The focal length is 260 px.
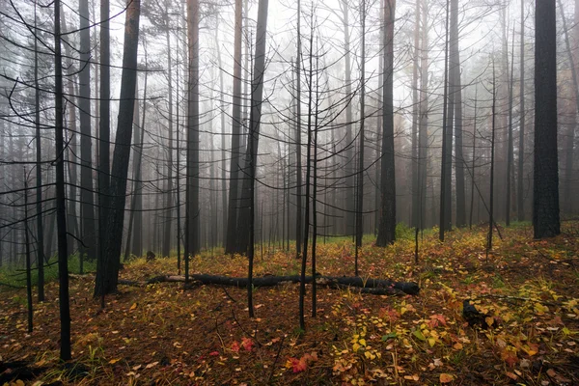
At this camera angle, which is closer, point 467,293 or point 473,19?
point 467,293

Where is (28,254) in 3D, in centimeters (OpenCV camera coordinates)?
(-470, 110, 477)

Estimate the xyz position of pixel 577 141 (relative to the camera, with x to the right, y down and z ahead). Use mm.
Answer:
(21094, -3781, 19391)

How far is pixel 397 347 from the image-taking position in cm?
317

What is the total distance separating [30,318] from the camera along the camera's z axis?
4.79 metres

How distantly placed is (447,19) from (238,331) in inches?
421

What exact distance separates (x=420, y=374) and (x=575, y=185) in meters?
29.6

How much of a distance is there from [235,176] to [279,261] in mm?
4215

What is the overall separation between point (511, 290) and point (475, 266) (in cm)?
154

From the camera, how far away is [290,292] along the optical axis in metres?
5.40

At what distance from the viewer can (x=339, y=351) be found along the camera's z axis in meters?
3.24

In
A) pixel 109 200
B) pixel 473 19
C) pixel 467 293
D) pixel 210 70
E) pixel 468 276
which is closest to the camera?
pixel 467 293

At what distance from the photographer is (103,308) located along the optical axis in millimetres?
5336

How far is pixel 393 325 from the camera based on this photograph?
3.66m

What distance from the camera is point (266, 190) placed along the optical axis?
2423 centimetres

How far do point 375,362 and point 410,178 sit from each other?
24929 mm

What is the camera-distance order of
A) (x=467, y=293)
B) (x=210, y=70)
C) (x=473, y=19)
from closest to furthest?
(x=467, y=293)
(x=473, y=19)
(x=210, y=70)

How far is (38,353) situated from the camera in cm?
393

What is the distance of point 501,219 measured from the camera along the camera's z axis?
20094 millimetres

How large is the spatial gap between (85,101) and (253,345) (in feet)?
41.0

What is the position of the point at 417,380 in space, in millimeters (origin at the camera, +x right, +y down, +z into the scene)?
(1274, 1870, 2639)

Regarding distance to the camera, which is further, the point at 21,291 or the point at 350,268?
the point at 21,291

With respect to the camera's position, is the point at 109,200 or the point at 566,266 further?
the point at 109,200
